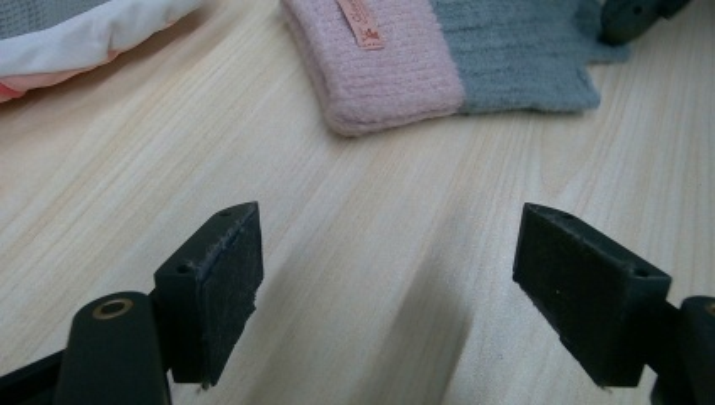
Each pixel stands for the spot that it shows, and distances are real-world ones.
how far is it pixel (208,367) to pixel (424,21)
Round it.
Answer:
0.15 meters.
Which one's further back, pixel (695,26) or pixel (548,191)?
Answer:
Pixel (695,26).
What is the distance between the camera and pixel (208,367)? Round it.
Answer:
0.07 meters.
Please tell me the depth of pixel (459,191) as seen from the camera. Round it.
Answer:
0.14 meters.
